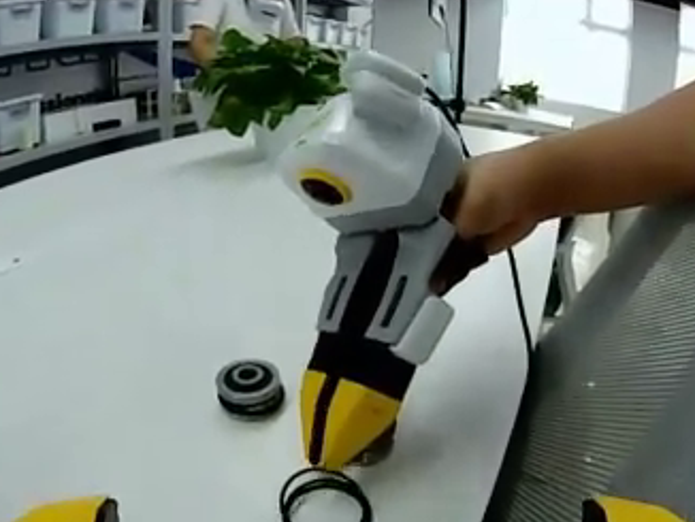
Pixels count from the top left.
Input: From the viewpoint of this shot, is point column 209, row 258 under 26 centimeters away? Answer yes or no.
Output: No.
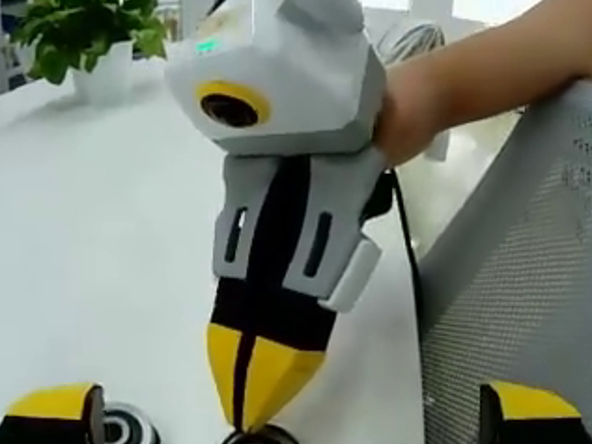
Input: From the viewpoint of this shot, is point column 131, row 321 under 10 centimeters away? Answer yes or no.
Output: No.
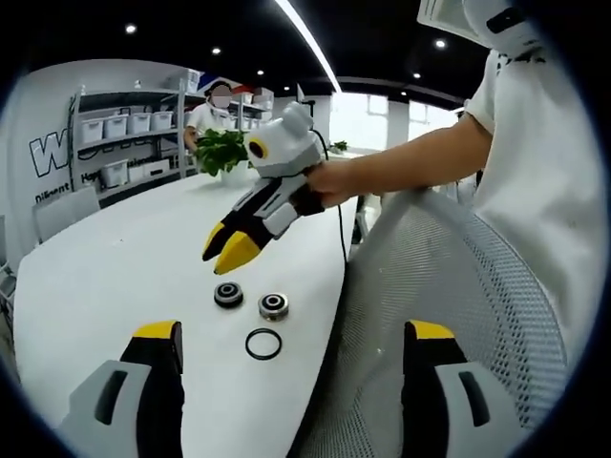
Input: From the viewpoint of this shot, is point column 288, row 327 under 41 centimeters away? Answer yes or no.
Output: Yes.
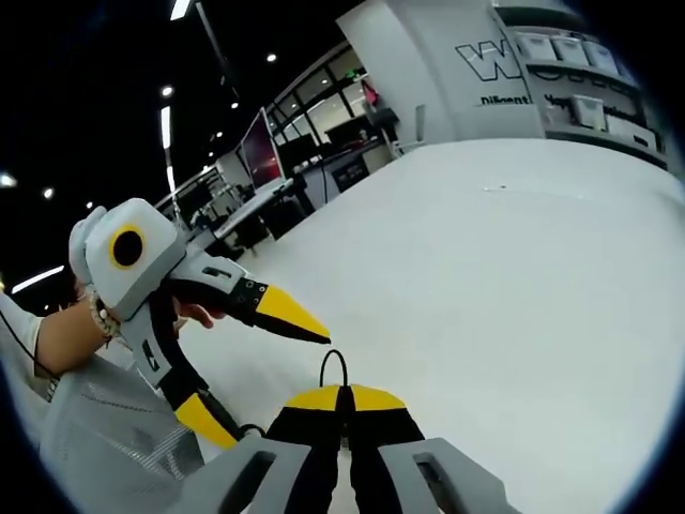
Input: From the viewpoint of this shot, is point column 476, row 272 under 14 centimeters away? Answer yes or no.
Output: No.
